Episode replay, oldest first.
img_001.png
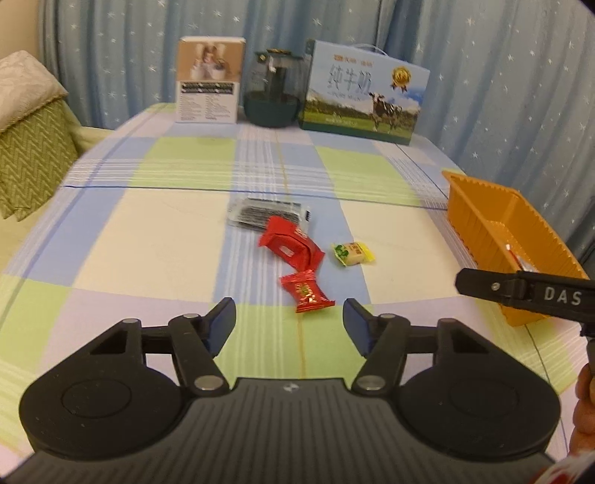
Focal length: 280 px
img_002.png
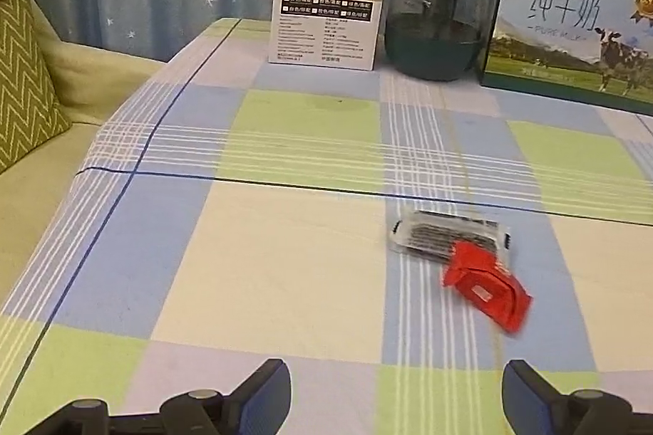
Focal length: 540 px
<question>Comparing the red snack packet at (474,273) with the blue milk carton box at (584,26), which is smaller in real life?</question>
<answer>The red snack packet</answer>
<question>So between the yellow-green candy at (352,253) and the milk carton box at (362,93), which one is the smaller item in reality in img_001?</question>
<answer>The yellow-green candy</answer>
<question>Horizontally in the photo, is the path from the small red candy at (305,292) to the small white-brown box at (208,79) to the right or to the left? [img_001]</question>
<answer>Left</answer>
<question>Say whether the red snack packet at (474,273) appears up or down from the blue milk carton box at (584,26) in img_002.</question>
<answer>Down</answer>
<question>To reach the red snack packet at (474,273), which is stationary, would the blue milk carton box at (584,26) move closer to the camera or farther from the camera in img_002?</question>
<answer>Closer</answer>
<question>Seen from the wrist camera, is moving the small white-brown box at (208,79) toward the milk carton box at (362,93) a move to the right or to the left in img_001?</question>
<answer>Right</answer>
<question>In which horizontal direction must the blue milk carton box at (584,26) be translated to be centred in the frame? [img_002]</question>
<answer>Left</answer>
